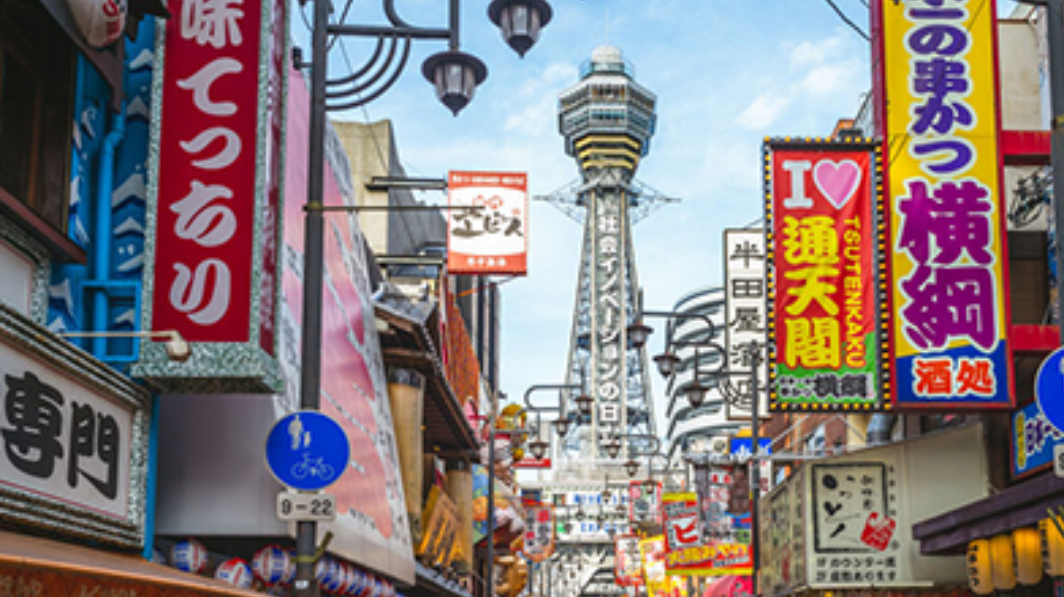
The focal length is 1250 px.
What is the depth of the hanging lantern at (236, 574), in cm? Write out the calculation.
Edges: (214, 575), (253, 575)
Physical size ≈ 36.9 cm
Apparent size = 253 - 214 = 39 px
Distance = focal length * physical size / apparent size = 1250 * 36.9 / 39 = 1182.7 cm
